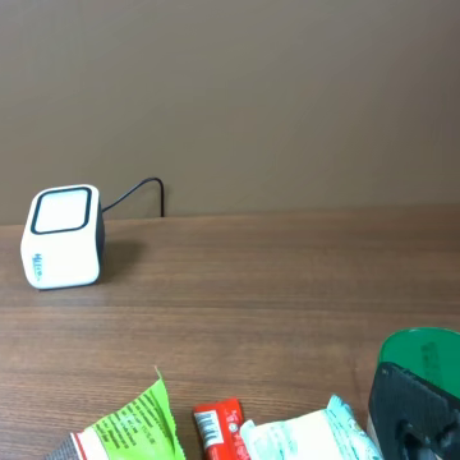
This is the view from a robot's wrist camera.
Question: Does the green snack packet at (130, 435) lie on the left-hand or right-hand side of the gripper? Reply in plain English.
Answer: left

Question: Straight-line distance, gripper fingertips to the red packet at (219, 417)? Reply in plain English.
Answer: 23.2 cm, roughly.

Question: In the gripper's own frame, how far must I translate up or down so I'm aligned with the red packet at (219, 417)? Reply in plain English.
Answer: Move 17.8 cm down.

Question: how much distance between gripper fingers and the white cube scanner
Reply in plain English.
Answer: It measures 40.9 cm.

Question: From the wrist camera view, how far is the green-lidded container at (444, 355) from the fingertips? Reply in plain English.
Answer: About 19.7 cm.

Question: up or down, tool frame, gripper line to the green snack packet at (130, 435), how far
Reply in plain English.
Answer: I'd say 16.0 cm down.

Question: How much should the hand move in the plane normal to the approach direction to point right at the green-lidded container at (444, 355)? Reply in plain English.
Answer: You'd move 14.6 cm right and 8.3 cm down.

